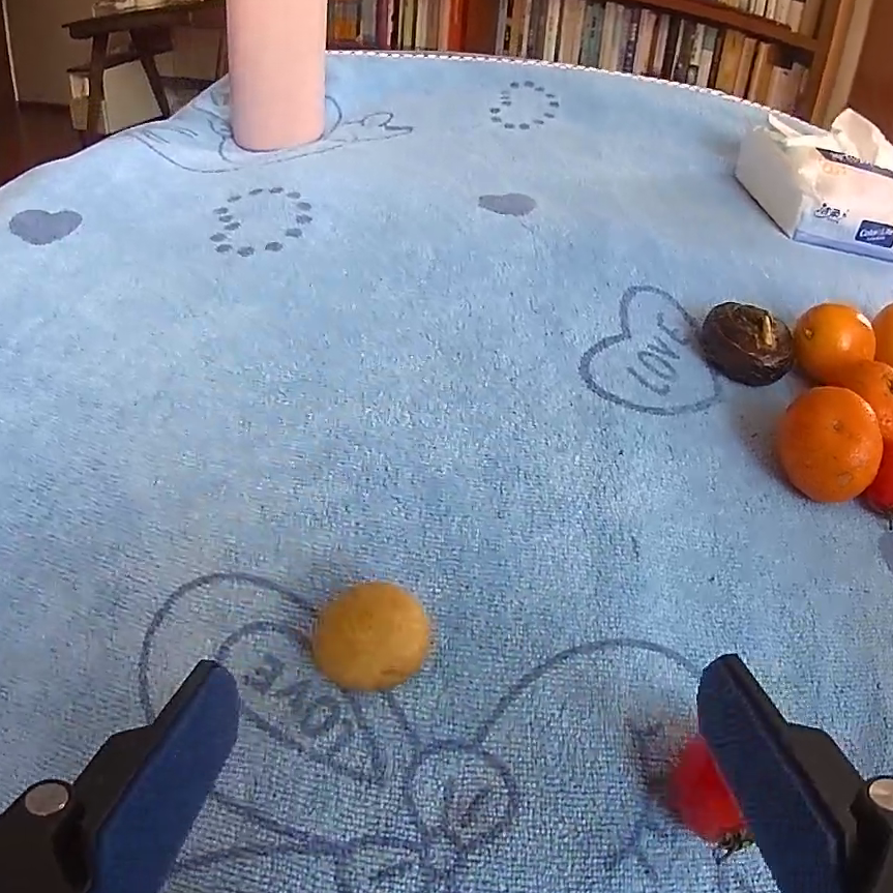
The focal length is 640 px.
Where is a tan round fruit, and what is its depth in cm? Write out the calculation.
Position in the image: (370, 636)
Edges: (310, 636), (432, 636)
Apparent size = 432 − 310 = 122 px
Real size ≈ 2.8 cm
Distance from the camera = focal length × real size / apparent size = 640 × 2.8 / 122 = 14.7 cm
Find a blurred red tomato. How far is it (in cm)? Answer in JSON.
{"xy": [702, 789], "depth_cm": 12.1}
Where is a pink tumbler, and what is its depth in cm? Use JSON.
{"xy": [276, 34], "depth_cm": 30.0}
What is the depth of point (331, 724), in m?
0.141
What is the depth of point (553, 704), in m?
0.149
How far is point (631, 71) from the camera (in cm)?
116.2
